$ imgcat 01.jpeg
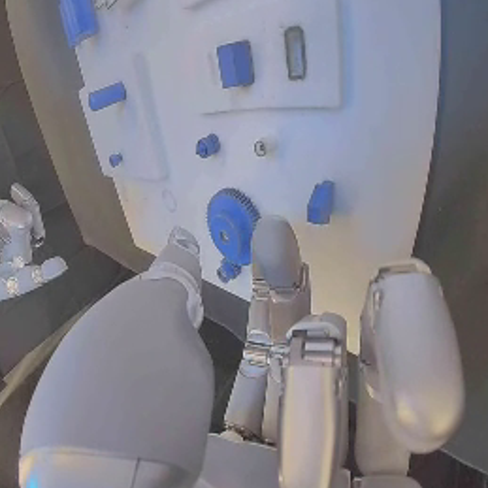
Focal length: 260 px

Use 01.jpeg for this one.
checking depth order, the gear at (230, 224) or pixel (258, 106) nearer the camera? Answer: pixel (258, 106)
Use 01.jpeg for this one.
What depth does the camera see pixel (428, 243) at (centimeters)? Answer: 14.2
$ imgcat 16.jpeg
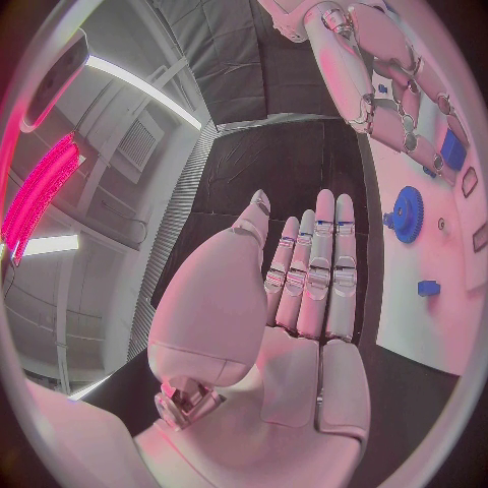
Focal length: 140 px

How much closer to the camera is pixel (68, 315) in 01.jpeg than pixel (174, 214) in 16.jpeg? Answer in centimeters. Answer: 21.0
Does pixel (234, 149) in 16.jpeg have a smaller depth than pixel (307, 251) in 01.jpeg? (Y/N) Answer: N
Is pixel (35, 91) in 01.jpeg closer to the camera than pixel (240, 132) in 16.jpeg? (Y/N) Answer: Y
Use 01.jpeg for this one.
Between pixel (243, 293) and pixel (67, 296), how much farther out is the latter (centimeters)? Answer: 88.3
